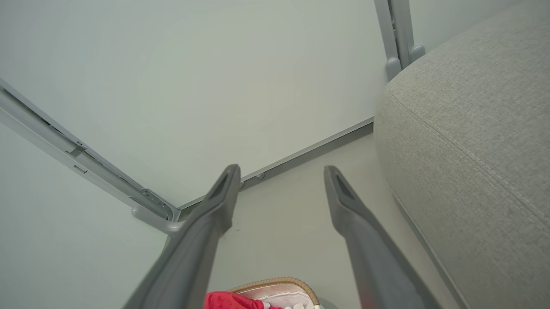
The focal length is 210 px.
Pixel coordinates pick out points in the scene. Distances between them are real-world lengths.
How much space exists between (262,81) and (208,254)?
1.887ft

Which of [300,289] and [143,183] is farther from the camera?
[143,183]

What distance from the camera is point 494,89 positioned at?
0.694 feet

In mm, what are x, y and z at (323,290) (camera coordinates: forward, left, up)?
(480, -111, -315)

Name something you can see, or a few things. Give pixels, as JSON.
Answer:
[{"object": "clothing", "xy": [230, 301]}]

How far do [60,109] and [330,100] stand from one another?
0.800m

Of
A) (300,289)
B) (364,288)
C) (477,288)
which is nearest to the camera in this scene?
(364,288)

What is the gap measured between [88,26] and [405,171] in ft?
2.389

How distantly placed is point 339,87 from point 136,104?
1.957 ft

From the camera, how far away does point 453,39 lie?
319 millimetres

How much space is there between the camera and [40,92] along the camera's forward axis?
1.802ft

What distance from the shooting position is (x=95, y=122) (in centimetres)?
63.0

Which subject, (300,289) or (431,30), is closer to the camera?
(300,289)

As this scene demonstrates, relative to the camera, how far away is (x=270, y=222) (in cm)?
69.4

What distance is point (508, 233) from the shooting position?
0.164 meters

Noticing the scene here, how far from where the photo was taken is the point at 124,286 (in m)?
0.581

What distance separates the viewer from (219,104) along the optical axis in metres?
0.627

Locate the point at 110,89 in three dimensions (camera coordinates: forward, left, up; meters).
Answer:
(0.571, 0.457, 0.178)
